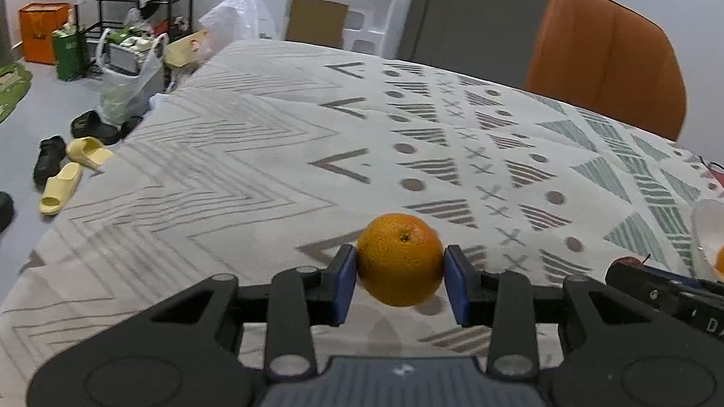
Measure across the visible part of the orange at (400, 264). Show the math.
True span ≈ 3.6 cm
Edges: (400, 214), (400, 306)
Span in the image = 306 − 214 = 92 px
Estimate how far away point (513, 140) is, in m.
0.36
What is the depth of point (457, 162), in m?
0.31
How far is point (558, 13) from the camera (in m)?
0.63
